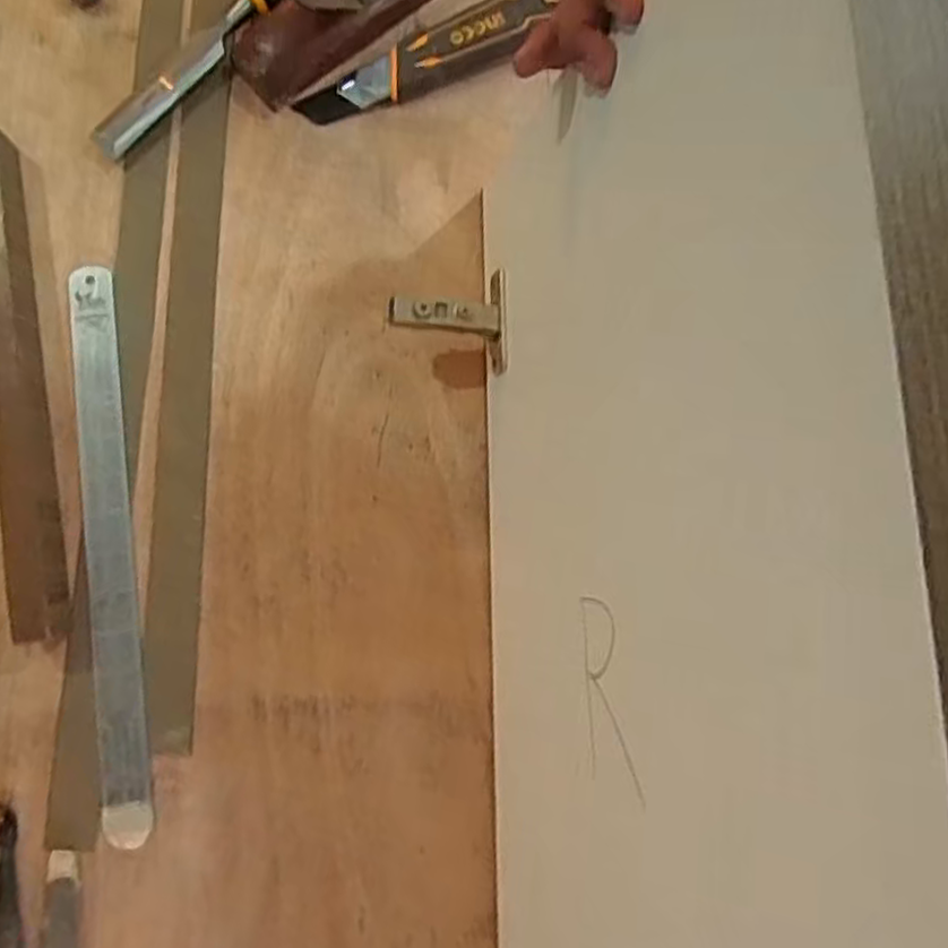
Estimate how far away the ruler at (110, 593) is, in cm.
49.1
